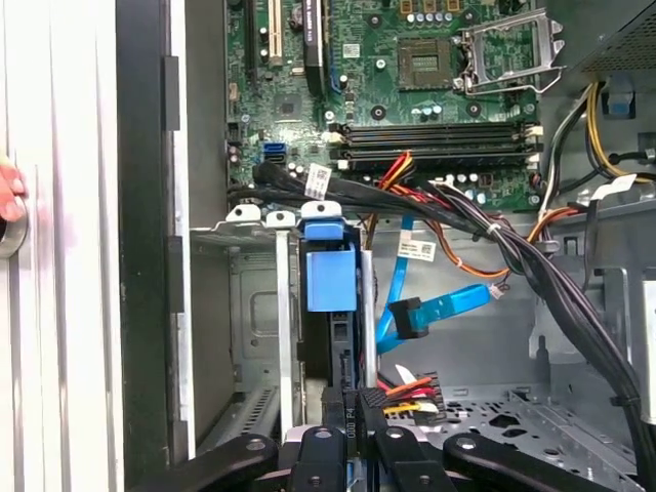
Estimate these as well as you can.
Query: What's the 3D distance pixel (296, 312) to pixel (572, 276) in inches? Answer in JSON.
Result: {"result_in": 7.5}
Query: What's the 3D distance pixel (461, 24) to pixel (355, 191) in inches? Answer in JSON.
Result: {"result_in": 7.3}
Query: What's the 3D distance pixel (70, 376) to pixel (60, 149) in inches? Answer in JSON.
Result: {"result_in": 7.6}
